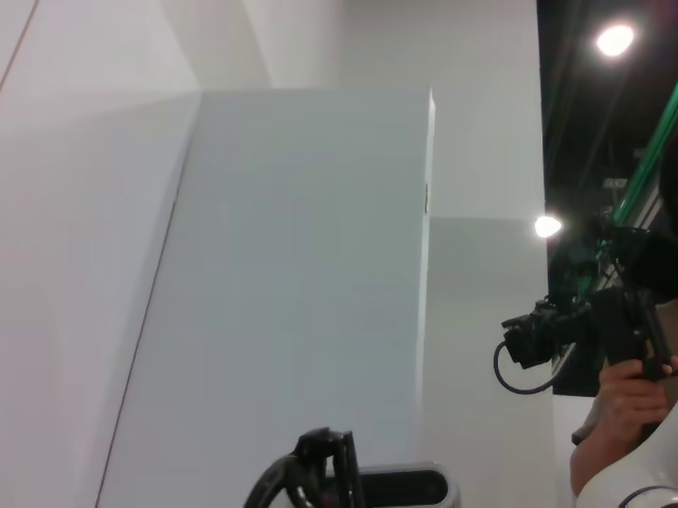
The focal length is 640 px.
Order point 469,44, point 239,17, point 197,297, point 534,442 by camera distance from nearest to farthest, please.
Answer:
point 197,297 < point 239,17 < point 534,442 < point 469,44

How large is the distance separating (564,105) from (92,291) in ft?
12.73

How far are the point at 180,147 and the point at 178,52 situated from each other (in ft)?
0.49

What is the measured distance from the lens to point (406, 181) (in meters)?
0.96

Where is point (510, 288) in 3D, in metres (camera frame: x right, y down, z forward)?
(0.528, 0.093, 1.919)

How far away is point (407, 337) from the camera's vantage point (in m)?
0.85

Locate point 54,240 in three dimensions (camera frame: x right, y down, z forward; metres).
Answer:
(-0.303, -0.018, 0.711)

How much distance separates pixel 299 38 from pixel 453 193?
693 millimetres

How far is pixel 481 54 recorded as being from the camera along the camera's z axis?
2.40 m

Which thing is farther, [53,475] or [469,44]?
[469,44]

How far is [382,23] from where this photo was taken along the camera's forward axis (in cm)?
257.8

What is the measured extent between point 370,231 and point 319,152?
0.17 m

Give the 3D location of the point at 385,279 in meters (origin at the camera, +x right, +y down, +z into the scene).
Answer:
(0.073, 0.032, 0.892)

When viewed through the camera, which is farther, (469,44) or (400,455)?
(469,44)

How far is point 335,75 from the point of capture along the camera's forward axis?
246.4 centimetres

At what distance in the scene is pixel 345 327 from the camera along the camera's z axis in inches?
34.14

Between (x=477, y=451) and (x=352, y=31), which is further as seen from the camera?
(x=352, y=31)

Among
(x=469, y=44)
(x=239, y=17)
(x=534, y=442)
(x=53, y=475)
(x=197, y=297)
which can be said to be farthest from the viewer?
(x=469, y=44)

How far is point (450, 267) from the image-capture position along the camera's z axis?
1.99 metres

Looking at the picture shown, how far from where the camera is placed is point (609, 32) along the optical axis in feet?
11.18

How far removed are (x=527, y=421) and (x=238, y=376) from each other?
1.10 metres

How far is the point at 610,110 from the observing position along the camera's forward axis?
3942 millimetres

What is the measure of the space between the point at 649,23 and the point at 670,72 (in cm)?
31.8
